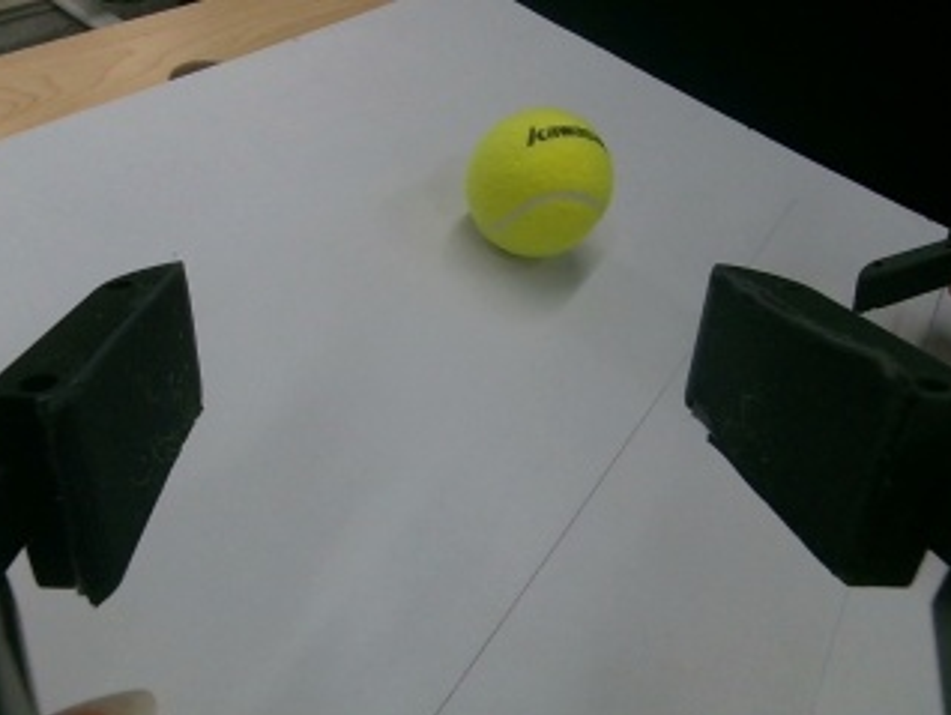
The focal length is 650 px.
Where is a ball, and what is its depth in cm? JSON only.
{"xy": [539, 180], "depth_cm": 27.2}
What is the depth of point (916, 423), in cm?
6.7
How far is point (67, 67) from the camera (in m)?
0.382
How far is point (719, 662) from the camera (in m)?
0.207
